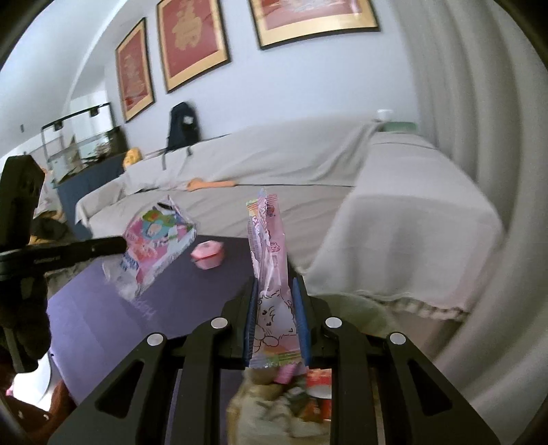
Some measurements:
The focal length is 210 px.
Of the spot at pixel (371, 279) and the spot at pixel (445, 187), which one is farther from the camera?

The spot at pixel (371, 279).

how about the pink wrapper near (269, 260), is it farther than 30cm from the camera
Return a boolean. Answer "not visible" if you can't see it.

False

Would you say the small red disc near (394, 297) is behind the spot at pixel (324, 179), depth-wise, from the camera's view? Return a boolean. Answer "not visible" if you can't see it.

not visible

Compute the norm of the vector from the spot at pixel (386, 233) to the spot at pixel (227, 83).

137.0cm.

